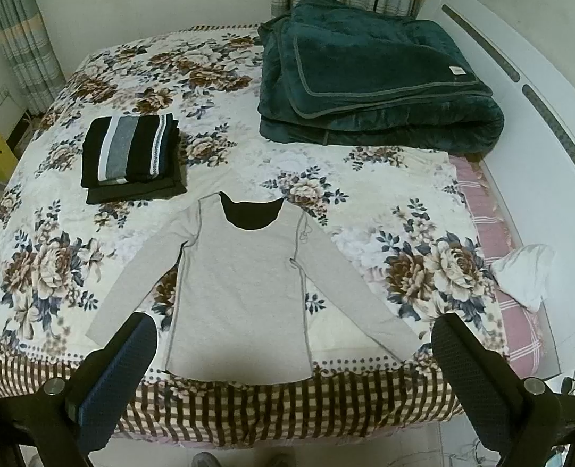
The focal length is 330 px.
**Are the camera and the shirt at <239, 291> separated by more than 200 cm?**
No

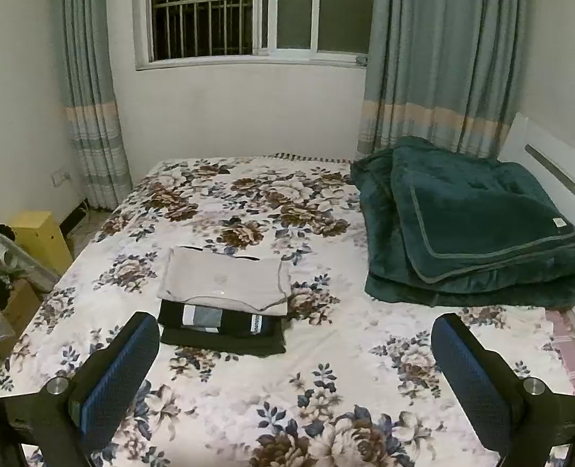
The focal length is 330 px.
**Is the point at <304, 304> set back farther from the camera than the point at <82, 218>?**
No

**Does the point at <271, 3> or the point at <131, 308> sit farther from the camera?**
point at <271, 3>

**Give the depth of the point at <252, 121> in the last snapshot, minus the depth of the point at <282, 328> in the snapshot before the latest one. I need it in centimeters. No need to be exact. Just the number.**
111

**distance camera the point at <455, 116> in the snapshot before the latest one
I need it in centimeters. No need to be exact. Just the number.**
88

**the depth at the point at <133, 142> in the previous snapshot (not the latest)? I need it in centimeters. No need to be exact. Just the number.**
77

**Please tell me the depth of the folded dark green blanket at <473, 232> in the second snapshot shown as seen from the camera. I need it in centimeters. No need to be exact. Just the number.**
80

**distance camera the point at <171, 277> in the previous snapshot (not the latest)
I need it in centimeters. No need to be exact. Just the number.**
73

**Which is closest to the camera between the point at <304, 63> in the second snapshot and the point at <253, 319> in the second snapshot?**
point at <253, 319> in the second snapshot

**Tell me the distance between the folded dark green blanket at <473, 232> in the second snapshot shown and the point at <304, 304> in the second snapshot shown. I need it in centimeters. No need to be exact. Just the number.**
51

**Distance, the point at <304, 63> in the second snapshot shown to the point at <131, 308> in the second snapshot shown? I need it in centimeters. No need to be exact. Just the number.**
143

